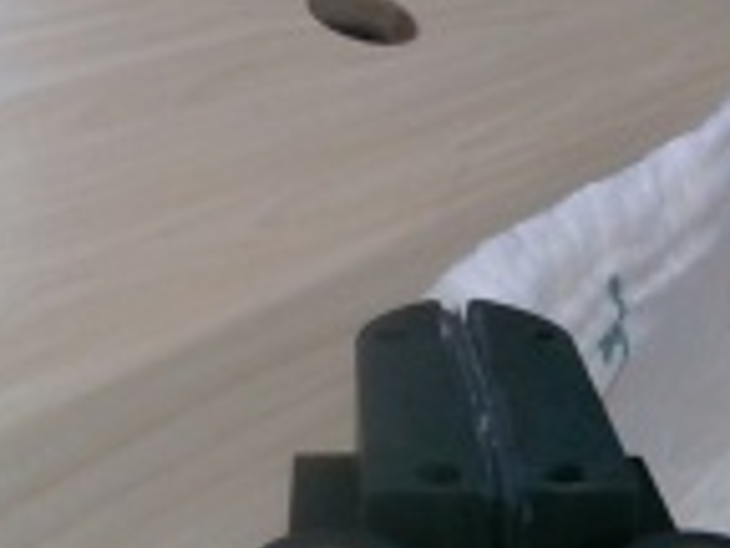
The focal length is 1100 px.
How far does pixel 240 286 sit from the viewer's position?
12.72 inches

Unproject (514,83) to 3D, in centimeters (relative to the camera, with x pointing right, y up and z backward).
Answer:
(6.3, 7.9, -46.7)

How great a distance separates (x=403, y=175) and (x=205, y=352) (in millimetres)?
121

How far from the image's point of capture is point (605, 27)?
21.18 inches

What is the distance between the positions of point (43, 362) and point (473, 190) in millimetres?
176

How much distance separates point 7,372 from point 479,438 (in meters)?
0.211

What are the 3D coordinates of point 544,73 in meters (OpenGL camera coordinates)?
(0.078, 0.086, -0.482)

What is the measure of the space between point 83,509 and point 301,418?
64 mm

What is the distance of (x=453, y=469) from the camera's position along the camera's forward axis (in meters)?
0.083

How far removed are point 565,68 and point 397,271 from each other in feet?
0.606

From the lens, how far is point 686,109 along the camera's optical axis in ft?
1.619

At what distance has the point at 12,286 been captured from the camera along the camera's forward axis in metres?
0.299

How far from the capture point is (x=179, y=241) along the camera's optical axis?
33.1 cm

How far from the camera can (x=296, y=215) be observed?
0.357m

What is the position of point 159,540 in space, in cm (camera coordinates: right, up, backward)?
(-4.7, -6.1, -24.8)

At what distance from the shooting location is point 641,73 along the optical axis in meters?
0.508

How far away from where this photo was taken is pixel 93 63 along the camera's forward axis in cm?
39.5

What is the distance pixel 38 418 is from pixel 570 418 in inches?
7.93
